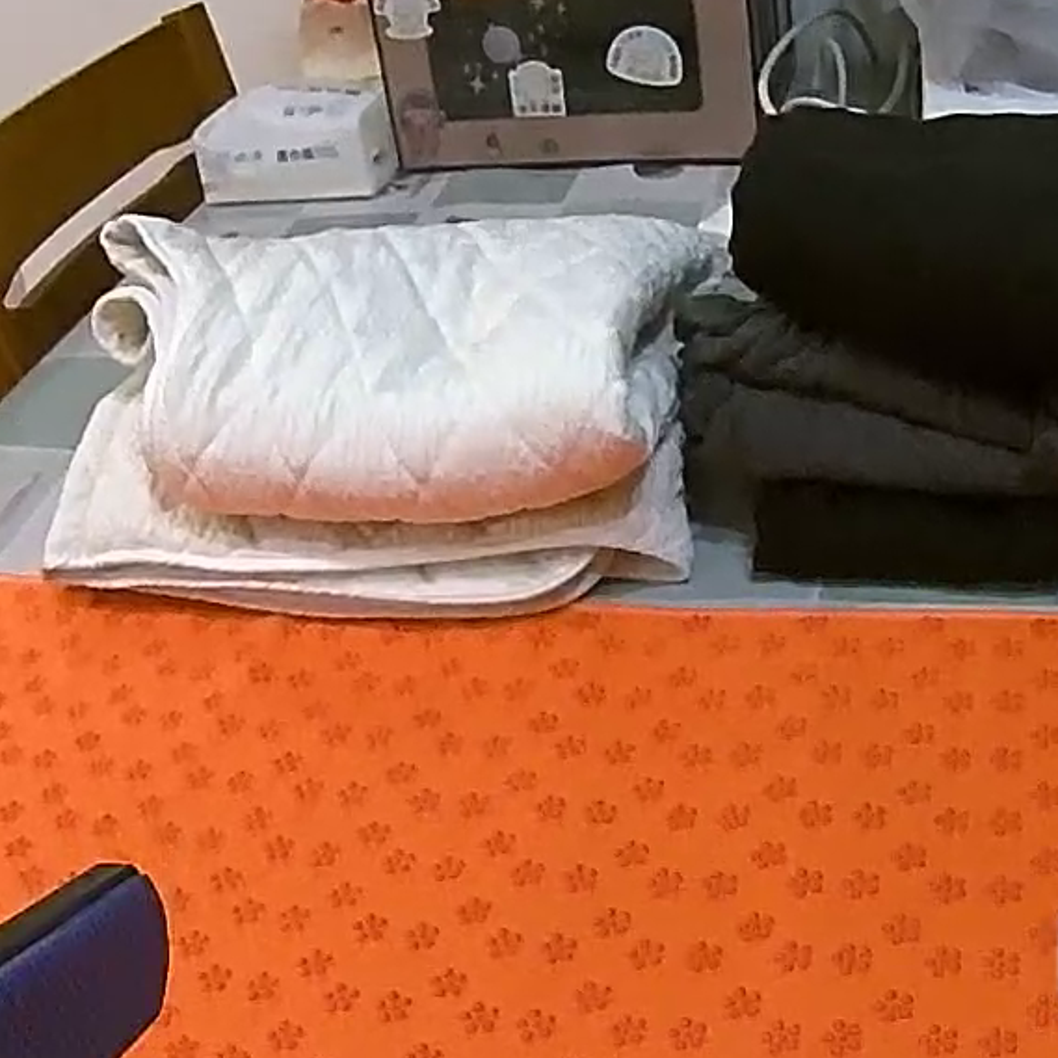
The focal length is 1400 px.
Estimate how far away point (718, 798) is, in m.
0.474
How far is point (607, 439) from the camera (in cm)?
50.2
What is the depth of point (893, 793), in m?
0.465
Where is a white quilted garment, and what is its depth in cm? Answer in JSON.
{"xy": [439, 369], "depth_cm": 53.5}
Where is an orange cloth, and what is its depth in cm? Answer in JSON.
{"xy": [594, 930], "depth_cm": 43.4}
